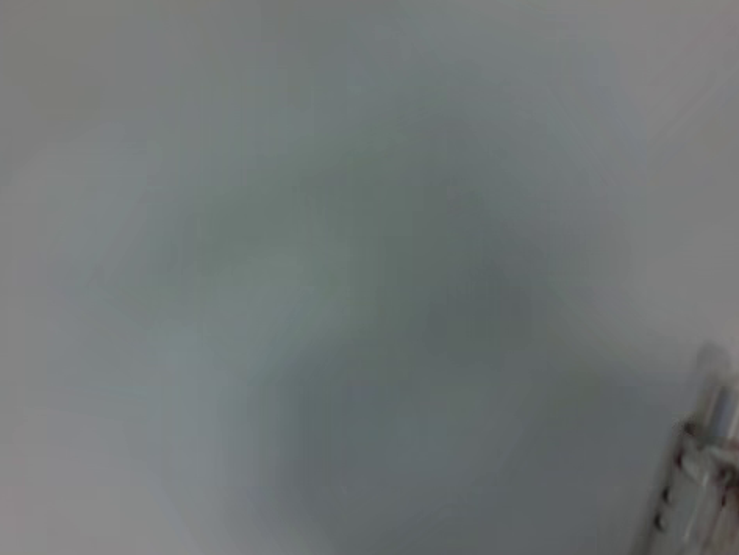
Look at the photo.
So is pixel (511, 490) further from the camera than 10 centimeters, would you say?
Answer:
Yep.
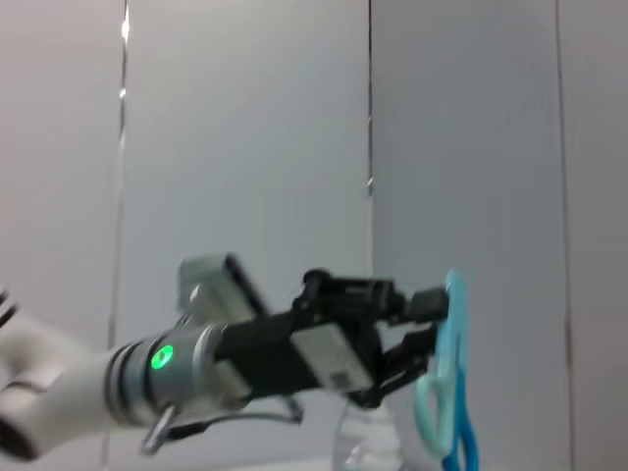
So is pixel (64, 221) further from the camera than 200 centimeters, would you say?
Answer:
Nope.
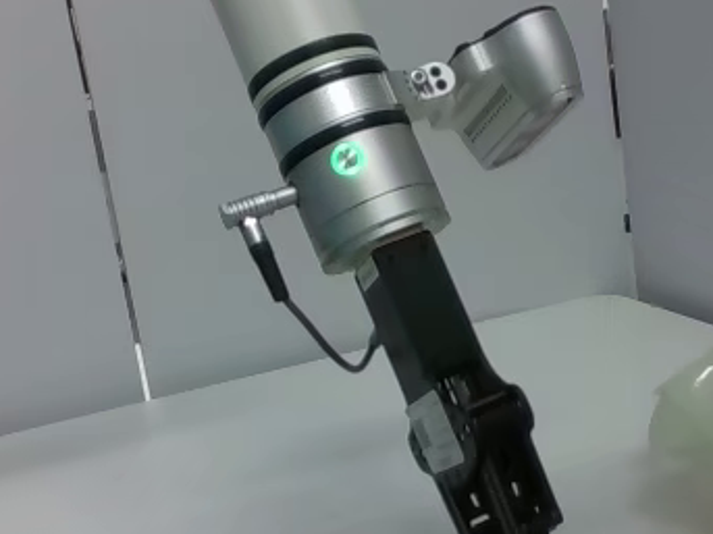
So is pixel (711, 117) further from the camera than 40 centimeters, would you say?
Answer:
Yep.
